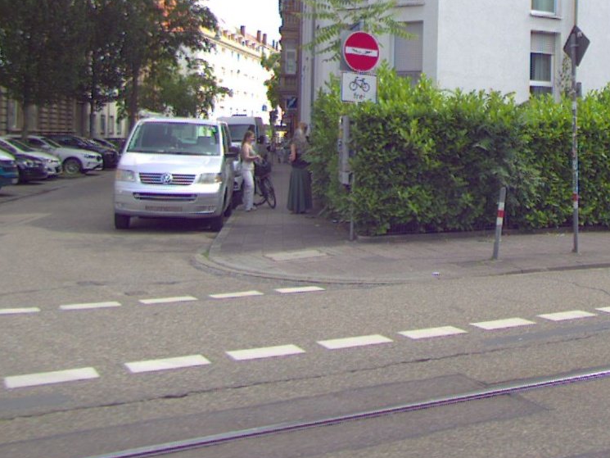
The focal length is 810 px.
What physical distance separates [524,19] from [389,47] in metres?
3.59

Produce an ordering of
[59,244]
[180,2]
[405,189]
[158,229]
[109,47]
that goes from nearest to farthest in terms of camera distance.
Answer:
[59,244] → [405,189] → [158,229] → [109,47] → [180,2]

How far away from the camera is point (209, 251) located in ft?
35.3

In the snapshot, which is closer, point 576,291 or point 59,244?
point 59,244

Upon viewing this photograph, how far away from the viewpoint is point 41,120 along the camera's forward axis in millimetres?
49285

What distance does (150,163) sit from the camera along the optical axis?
13831mm

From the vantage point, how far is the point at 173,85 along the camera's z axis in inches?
2511

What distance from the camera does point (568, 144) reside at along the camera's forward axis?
43.2 feet

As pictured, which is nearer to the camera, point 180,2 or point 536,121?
point 536,121

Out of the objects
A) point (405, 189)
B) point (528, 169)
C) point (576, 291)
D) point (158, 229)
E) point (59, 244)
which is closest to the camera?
point (59, 244)

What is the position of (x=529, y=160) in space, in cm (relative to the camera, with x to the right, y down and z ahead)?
(365, -104, 1278)

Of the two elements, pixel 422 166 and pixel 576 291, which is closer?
pixel 576 291

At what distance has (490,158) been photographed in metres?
12.2

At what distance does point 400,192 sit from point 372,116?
3.77 feet

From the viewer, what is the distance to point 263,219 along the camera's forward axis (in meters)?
14.1

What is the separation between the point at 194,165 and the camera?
14.0m

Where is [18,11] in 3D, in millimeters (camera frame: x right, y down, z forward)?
(-10265, -7601, 29818)

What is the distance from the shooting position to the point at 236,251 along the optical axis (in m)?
10.7

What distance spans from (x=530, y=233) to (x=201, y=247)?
4908mm

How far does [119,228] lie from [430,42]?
9.00 metres

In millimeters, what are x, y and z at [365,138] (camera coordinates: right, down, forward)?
(902, -1285, 11779)

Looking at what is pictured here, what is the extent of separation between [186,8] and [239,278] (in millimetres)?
48168

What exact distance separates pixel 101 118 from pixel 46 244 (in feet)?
213
